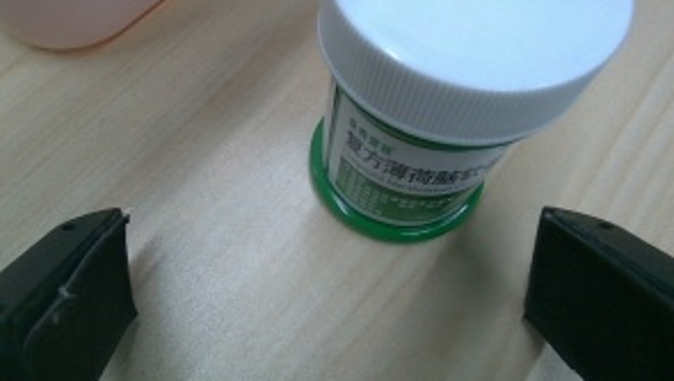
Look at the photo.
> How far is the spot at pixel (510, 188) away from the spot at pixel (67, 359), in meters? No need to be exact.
About 0.10 m
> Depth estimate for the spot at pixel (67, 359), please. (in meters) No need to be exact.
About 0.06 m
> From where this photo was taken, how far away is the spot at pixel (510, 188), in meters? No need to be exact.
About 0.12 m
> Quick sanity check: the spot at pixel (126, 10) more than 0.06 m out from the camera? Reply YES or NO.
YES
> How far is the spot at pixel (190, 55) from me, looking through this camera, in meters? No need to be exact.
About 0.13 m
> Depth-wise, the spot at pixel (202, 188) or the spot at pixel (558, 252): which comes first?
The spot at pixel (558, 252)
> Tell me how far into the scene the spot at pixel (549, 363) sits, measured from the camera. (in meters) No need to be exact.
About 0.10 m
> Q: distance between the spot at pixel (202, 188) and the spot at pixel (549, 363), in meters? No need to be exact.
About 0.08 m
